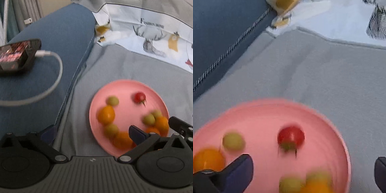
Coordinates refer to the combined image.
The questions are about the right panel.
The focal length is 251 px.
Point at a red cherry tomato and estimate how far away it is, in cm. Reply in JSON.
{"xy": [291, 137], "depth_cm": 26.5}
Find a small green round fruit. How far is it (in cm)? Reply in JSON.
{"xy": [291, 186], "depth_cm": 22.4}
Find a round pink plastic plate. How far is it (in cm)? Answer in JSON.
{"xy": [263, 116], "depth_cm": 30.6}
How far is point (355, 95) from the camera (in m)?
0.33
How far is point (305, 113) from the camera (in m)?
0.29
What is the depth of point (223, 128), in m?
0.30
